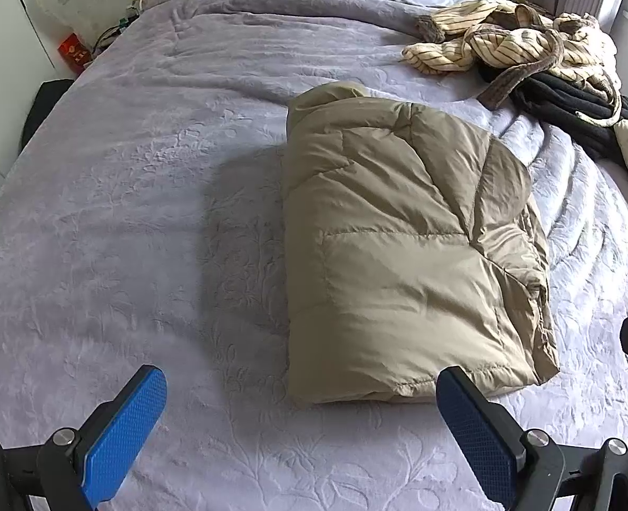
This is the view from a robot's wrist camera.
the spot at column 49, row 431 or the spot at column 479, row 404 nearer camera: The spot at column 479, row 404
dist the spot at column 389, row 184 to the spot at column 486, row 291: 124 millimeters
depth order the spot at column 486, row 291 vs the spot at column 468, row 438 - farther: The spot at column 486, row 291
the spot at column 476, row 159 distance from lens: 277 millimeters
